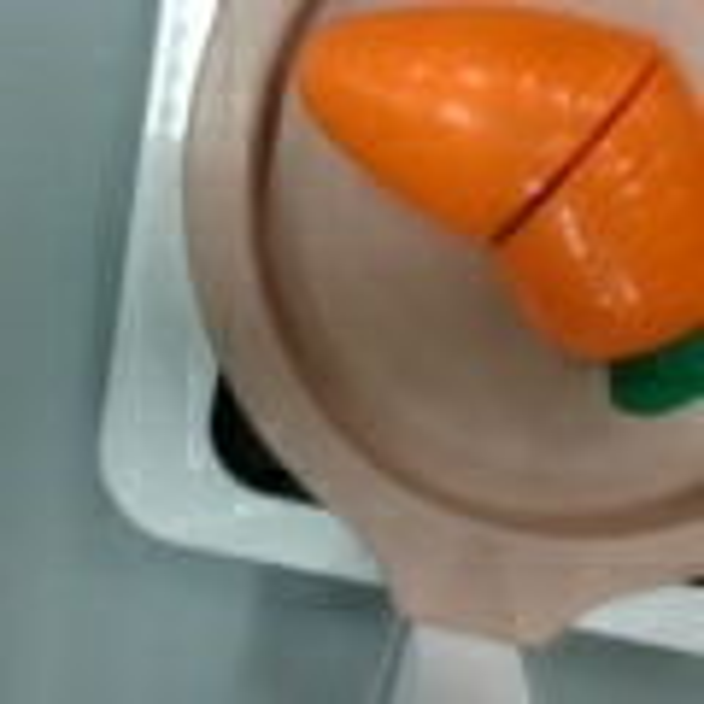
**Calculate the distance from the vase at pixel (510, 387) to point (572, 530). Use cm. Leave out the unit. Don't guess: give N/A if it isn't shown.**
N/A

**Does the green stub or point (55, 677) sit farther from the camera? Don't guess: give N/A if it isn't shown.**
point (55, 677)

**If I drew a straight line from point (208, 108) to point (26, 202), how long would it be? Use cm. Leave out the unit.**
7.9

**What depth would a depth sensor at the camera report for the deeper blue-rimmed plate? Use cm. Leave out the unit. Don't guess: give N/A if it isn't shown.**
N/A

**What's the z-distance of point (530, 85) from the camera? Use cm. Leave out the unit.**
11.4

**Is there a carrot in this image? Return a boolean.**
true

